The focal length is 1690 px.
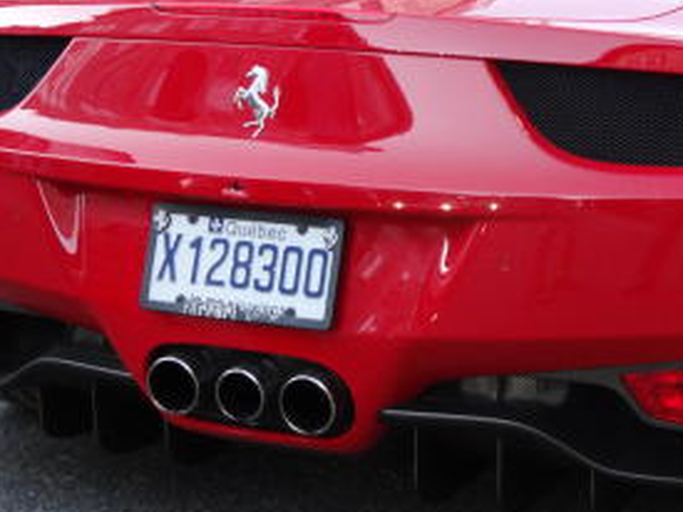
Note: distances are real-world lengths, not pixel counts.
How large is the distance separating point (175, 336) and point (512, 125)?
2.06 ft

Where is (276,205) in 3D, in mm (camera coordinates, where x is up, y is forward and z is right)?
(75, 2520, -94)

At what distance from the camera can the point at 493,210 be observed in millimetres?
2388

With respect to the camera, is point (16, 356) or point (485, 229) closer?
point (485, 229)

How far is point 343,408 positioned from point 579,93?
59 cm

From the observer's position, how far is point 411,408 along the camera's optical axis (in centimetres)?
255

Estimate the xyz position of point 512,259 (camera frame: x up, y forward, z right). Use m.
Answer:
(-0.01, 2.39, 0.24)

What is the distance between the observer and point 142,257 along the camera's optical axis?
2655 mm

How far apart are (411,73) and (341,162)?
0.55 ft

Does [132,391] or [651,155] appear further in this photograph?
[132,391]

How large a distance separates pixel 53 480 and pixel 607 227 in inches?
56.0

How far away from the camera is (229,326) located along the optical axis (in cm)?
259

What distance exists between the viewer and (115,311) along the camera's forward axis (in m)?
2.68

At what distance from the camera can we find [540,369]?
2.47 m

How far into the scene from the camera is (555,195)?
2369 millimetres

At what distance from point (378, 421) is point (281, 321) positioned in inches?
8.3

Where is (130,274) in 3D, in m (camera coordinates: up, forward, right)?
(-0.03, 2.66, -0.32)

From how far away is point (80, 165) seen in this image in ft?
8.75

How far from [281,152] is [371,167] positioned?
15cm

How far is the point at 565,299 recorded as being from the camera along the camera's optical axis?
2.39 metres
